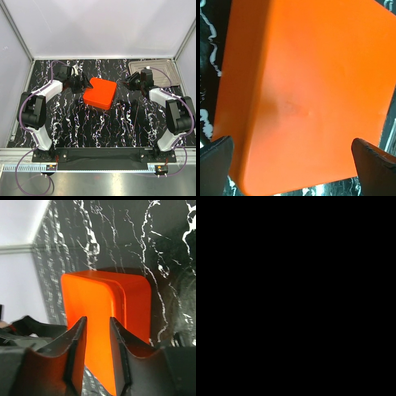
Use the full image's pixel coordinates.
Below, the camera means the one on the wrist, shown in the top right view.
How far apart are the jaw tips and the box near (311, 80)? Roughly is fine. ~54 millimeters
